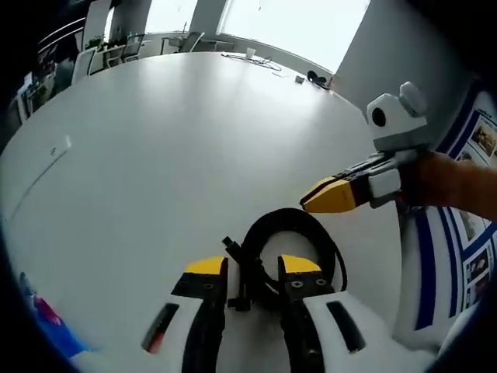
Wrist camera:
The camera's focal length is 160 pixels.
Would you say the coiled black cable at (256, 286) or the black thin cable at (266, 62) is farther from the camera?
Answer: Of the coiled black cable at (256, 286) and the black thin cable at (266, 62), the one sitting further away is the black thin cable.
